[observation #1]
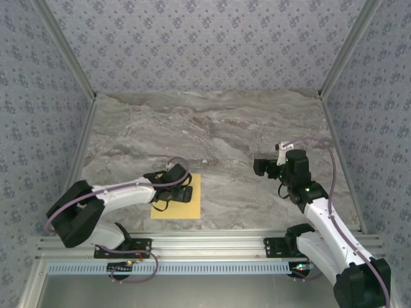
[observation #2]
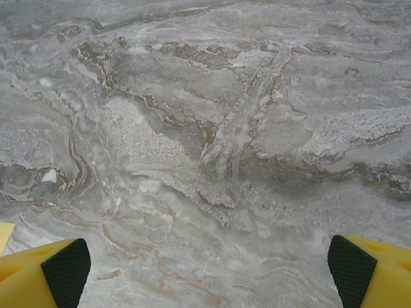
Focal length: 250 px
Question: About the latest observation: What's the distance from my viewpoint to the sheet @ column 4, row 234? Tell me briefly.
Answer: Around 27.7 cm.

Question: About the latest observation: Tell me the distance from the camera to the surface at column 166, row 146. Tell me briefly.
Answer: The depth is 28.9 cm.

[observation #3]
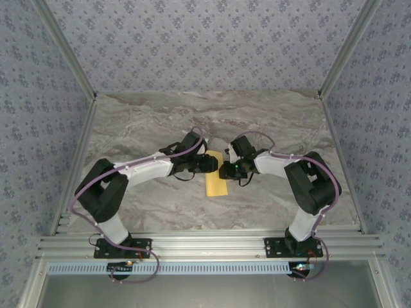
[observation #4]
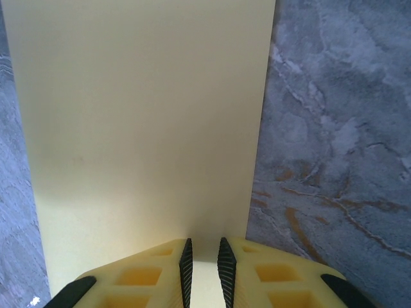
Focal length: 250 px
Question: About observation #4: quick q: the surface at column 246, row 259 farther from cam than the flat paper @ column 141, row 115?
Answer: No

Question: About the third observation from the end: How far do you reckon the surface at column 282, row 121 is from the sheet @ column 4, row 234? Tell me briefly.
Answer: Around 33.3 cm.

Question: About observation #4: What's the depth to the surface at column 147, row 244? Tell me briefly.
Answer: Looks like 11.5 cm.

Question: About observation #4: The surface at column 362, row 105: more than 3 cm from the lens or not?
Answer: Yes

